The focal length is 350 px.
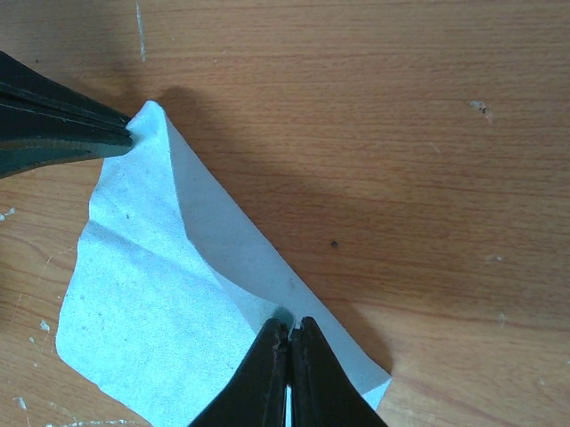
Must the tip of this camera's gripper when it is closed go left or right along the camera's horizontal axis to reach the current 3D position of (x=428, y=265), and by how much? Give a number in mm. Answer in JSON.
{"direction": "right", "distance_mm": 46}

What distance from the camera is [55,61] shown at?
0.157 metres

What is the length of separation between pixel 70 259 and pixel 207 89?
10.2cm

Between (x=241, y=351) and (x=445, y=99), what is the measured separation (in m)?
0.115

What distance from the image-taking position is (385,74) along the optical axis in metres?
0.114

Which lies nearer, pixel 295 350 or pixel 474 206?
pixel 295 350

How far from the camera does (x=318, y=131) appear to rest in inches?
4.81

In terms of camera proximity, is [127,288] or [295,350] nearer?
[295,350]

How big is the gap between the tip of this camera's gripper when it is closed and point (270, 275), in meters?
0.029

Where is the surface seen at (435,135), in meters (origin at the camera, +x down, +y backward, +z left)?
(-0.024, -0.110, -0.048)

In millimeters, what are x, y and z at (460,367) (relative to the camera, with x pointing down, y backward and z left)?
(51, -112, -57)

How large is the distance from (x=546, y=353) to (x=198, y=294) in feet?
0.392

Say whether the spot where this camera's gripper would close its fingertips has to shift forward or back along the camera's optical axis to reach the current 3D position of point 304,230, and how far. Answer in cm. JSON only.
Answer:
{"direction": "forward", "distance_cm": 3.0}

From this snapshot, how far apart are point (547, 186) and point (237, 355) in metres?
0.120

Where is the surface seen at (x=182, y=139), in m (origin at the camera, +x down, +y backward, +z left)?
(-0.029, -0.138, 0.041)

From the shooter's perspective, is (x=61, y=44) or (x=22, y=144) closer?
(x=22, y=144)

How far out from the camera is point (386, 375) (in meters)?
0.119

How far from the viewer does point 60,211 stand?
0.162m

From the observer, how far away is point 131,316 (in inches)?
5.92

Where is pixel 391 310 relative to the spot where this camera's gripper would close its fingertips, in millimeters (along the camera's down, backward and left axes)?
(1, -22, -35)

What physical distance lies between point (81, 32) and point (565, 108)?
18.5 cm

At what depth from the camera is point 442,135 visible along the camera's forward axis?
11.0cm

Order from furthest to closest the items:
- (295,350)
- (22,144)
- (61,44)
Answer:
(61,44) → (22,144) → (295,350)

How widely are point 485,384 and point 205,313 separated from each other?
10.1 cm

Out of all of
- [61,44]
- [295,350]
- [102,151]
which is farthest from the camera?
[61,44]

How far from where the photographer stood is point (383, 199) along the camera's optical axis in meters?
0.117

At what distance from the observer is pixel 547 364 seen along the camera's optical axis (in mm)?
104
